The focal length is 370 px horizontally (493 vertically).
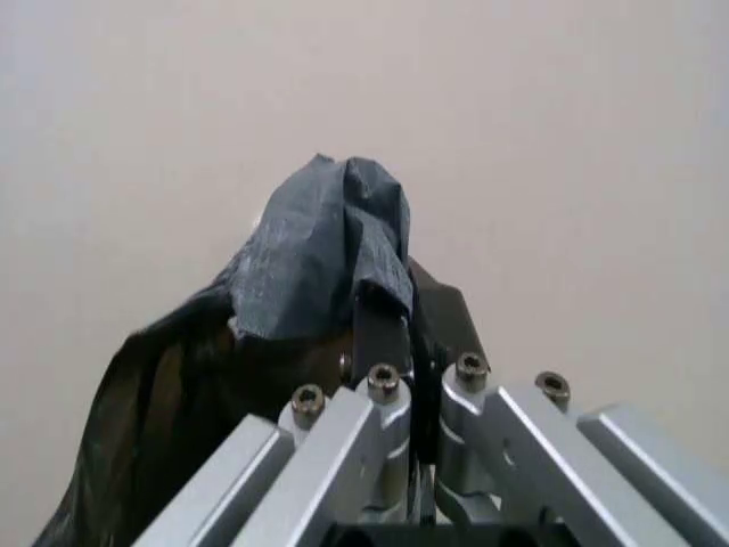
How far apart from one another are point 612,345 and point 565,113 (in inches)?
6.47

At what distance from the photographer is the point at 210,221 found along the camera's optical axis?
1.366 feet

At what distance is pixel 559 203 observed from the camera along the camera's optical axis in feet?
1.118

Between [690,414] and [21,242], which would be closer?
[690,414]

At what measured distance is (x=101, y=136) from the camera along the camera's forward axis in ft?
1.460

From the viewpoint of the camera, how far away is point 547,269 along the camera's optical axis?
0.343 meters

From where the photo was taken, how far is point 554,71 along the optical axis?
0.341m

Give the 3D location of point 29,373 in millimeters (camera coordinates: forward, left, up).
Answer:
(470, 422, -92)

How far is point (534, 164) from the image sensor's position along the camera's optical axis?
345 mm

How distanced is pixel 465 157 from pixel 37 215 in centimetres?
52.2

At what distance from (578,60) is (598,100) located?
0.033 meters

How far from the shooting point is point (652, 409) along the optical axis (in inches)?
12.78

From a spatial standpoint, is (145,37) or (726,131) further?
(145,37)

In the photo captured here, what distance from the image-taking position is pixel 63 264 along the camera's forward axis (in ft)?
1.502

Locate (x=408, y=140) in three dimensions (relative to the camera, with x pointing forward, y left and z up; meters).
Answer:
(0.371, -0.049, 0.102)
